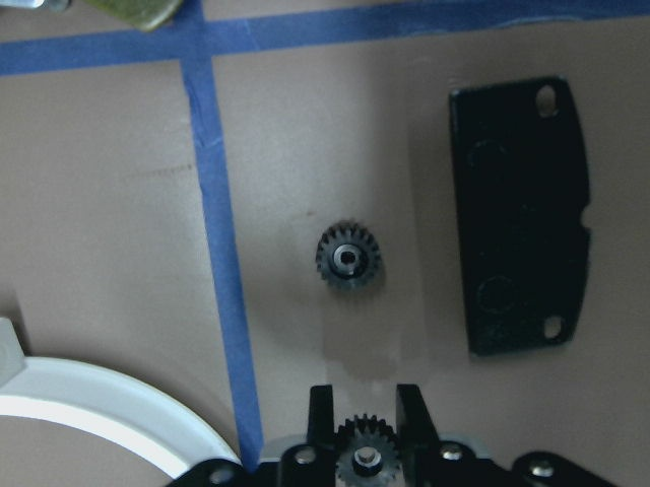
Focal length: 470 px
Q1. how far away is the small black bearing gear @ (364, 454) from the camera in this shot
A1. 153 mm

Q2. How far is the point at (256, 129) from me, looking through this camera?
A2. 154 mm

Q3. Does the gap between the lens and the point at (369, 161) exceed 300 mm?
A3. no

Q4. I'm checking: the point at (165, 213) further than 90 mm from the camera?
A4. yes

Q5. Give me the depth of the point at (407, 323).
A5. 172 mm

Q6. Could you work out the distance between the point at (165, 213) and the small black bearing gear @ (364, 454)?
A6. 104 mm

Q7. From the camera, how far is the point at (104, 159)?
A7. 158 mm

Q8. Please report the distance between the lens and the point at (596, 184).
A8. 156 mm

